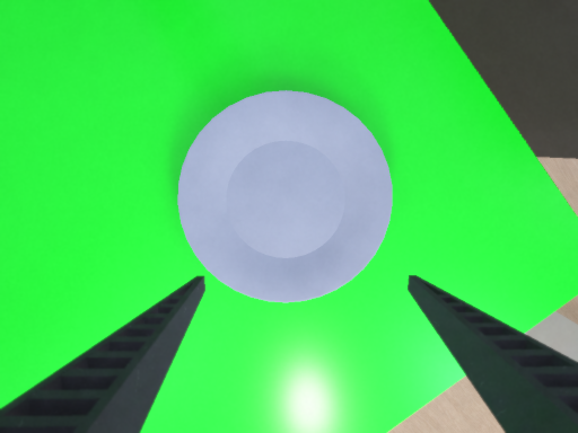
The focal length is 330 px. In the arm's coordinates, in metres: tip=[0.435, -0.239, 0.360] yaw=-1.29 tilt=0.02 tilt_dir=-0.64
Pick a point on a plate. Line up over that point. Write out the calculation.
Plate: at (285, 196)
Spot straight below the gripper: (290, 199)
Error right in the image ≈ -0.007 m
Error up in the image ≈ 0.004 m
Image right, in the arm's axes = (cos(yaw), sin(yaw)) = (cos(-1.29), sin(-1.29)) = (0.277, -0.961)
Image up, in the arm's axes = (-sin(yaw), cos(yaw)) = (0.961, 0.277)
Move = error right × image right + error up × image up = -0.007 × (0.277, -0.961) + 0.004 × (0.961, 0.277) = (0.002, 0.008) m
New position = tip + move = (0.435, -0.239) + (0.002, 0.008) = (0.437, -0.231) m
Distance to move = √(0.002² + 0.008²) = 0.008 m
Lined up already (within 0.02 m)? 0.008 < 0.02, so yes
